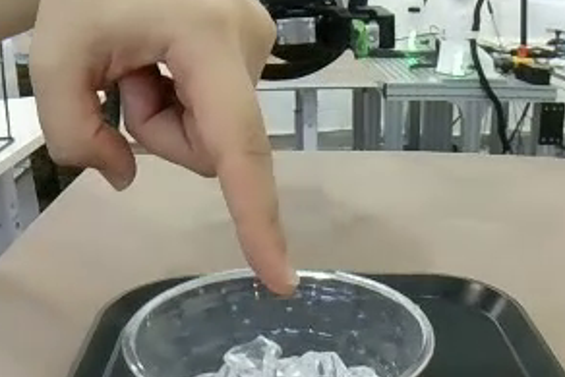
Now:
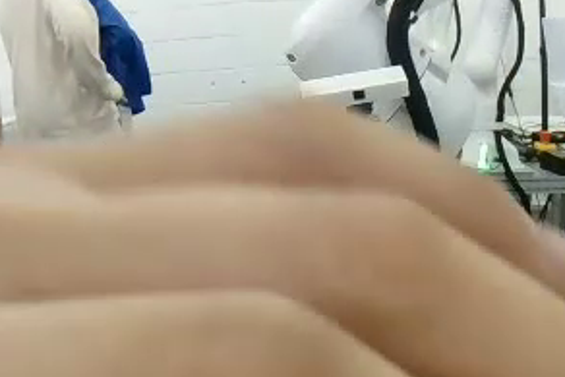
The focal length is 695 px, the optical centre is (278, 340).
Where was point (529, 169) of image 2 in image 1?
[503, 78]
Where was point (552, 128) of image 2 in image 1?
[530, 45]
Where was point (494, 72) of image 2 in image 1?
out of view
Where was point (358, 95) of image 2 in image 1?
out of view
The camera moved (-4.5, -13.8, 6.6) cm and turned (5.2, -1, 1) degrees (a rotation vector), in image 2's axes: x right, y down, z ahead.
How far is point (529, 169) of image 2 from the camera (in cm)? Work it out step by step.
Match in image 1: (503, 78)
Lens distortion: too large to triangulate
Estimated depth: about 219.7 cm
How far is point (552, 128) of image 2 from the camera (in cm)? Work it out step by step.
Match in image 1: (530, 45)
Lens distortion: too large to triangulate
Estimated depth: about 249.2 cm
